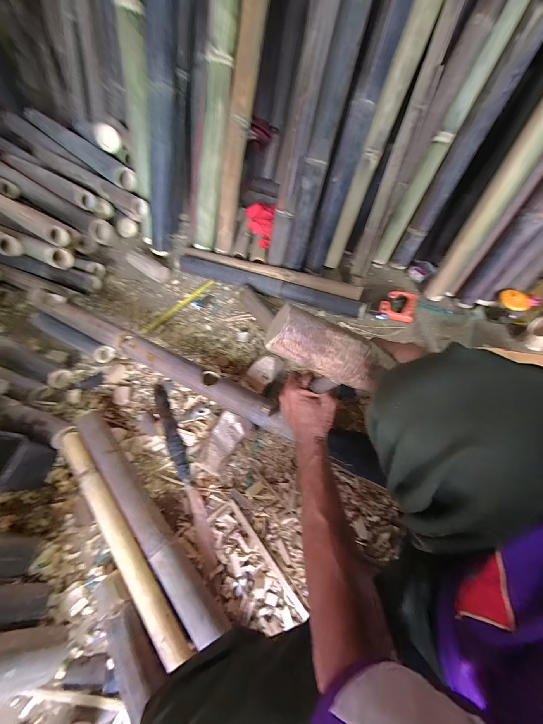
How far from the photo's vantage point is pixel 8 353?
0.68m

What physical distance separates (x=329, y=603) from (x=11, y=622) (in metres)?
0.55

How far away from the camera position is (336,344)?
30.5cm

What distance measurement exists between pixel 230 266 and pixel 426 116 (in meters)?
0.65

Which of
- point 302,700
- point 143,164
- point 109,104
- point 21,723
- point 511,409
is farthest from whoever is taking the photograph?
point 109,104

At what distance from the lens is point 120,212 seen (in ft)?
2.97

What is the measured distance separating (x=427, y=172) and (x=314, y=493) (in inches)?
35.90

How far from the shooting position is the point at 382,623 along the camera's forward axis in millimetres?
249

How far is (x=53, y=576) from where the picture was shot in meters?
0.49

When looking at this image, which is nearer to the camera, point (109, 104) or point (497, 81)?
point (497, 81)

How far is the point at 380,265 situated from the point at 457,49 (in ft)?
1.65

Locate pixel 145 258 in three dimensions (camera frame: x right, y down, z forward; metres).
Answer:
(-0.426, -0.349, 0.853)

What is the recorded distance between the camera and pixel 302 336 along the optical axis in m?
0.29

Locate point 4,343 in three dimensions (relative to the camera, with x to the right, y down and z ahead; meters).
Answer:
(-0.719, -0.051, 0.679)

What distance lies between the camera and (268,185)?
1106mm

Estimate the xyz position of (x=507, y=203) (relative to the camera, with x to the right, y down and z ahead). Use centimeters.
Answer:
(63.8, -42.7, 67.7)

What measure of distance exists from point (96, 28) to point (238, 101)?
26.41 inches

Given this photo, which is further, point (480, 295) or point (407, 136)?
point (480, 295)

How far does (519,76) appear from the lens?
568mm

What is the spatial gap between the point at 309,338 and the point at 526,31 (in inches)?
34.34

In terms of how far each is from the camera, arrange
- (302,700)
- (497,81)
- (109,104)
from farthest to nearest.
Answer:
1. (109,104)
2. (497,81)
3. (302,700)

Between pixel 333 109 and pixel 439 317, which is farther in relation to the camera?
pixel 439 317

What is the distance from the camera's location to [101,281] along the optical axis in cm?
85.3
